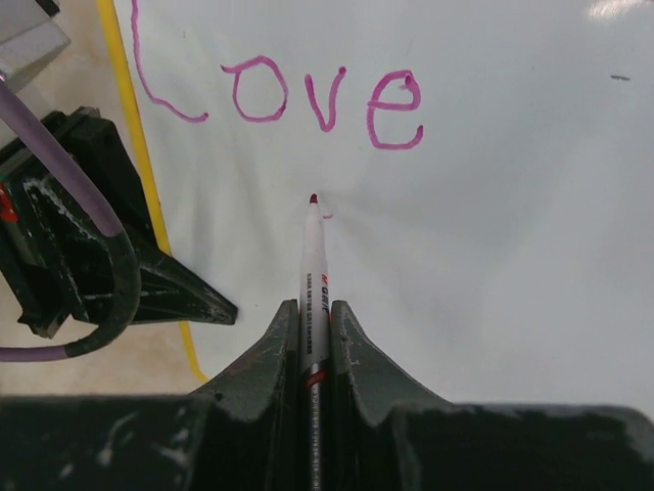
**Which is at a greater distance from the camera, the spot at pixel 484,415 or the spot at pixel 202,75? Reply in plain English.**
That's the spot at pixel 202,75.

**Calculate the distance from the spot at pixel 135,108 to the spot at pixel 87,252. Use cm. Reply in plain English.**
roughly 7.8 cm

**In the actual world, the spot at pixel 153,181 is how far from the spot at pixel 484,415? Use cm. Reply in plain English.**
roughly 20.0 cm

**dist the spot at pixel 331,179 to the spot at pixel 202,75? Use cm. Reply in plain English.**
Estimated: 6.5 cm.

**Guess how far the spot at pixel 644,276 is from the lens. Use cm. Reply in plain English.**
Estimated at 19.4 cm.

**depth check: the spot at pixel 87,252 beyond the spot at pixel 135,108?**
yep

